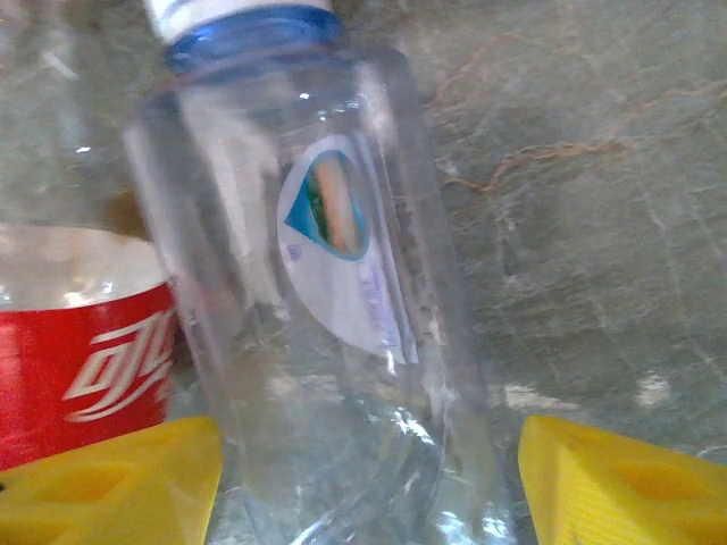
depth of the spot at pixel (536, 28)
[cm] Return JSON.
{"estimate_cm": 9.5}
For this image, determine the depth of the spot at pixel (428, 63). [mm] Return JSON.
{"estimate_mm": 103}
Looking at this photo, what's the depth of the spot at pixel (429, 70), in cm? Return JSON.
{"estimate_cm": 10.3}
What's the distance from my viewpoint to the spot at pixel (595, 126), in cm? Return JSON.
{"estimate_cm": 9.6}
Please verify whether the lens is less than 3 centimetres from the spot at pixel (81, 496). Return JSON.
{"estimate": false}
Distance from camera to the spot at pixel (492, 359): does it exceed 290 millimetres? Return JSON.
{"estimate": false}
